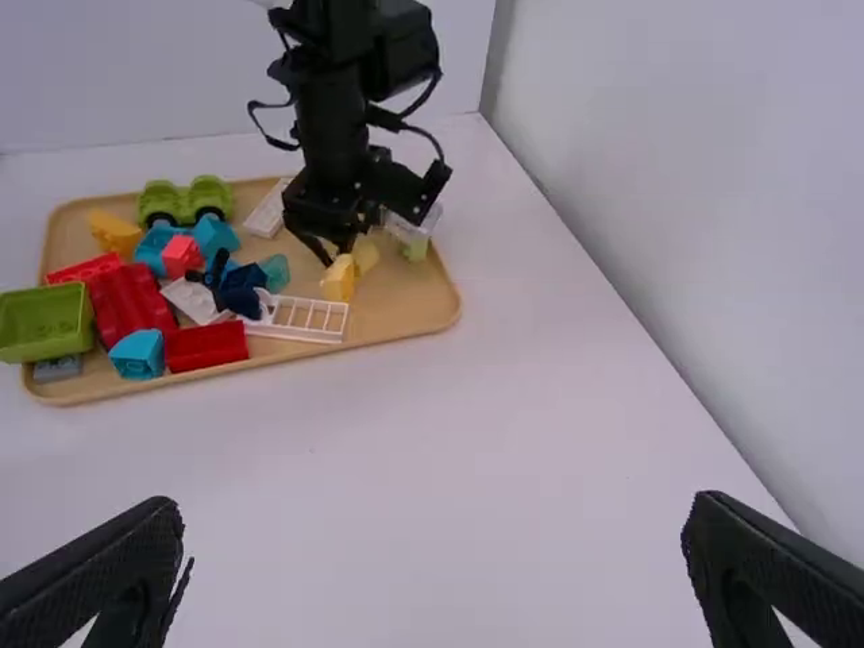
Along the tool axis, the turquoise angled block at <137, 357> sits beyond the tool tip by 29.2 cm.
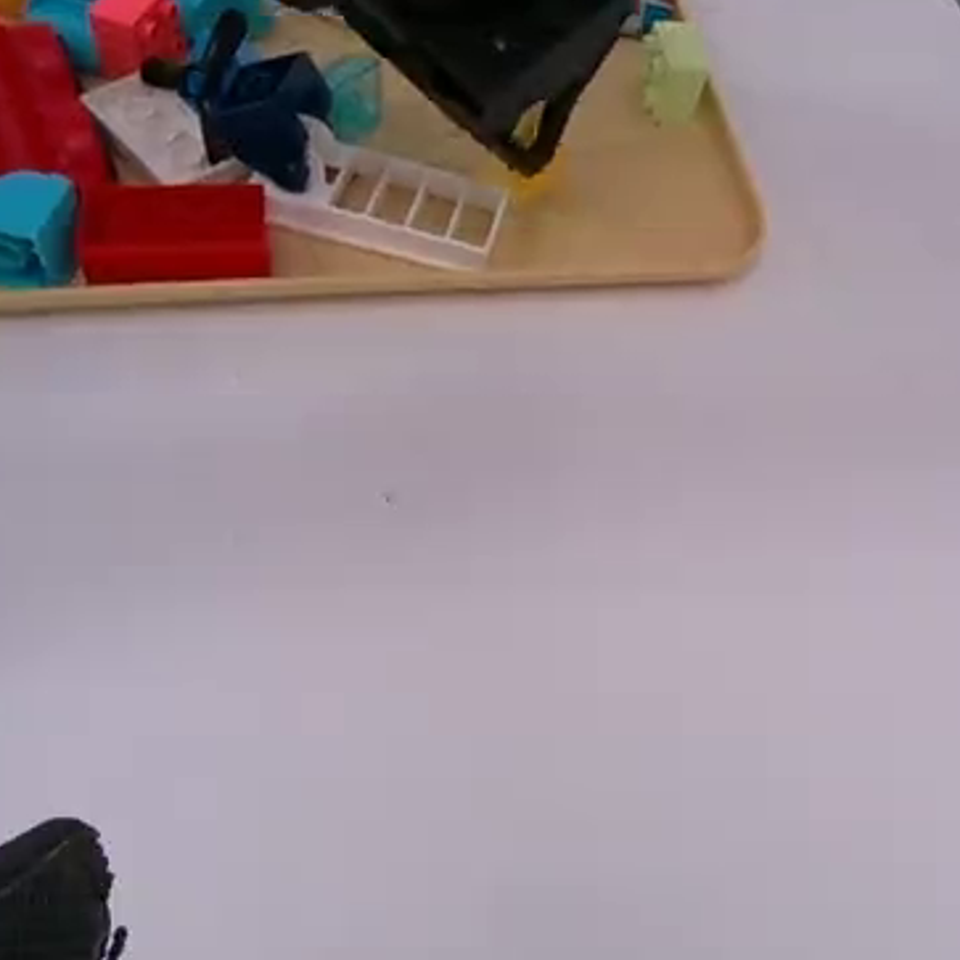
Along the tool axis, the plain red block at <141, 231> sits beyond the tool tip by 29.9 cm.
